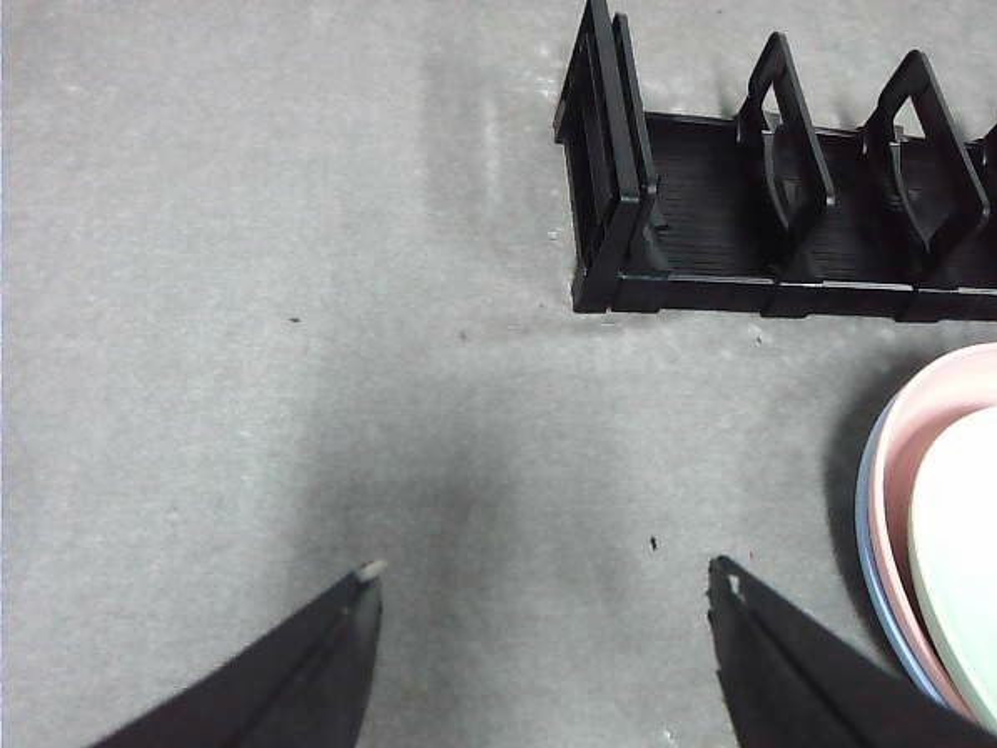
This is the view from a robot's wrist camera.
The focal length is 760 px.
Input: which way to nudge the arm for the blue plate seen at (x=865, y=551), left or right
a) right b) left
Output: a)
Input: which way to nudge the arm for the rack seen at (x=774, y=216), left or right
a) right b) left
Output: a)
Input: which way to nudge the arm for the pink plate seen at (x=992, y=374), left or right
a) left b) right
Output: b)
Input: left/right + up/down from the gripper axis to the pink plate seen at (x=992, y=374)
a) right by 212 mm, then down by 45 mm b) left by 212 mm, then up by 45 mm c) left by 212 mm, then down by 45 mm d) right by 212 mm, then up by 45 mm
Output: a)
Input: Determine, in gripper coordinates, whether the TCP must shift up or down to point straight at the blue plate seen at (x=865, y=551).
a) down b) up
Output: a)
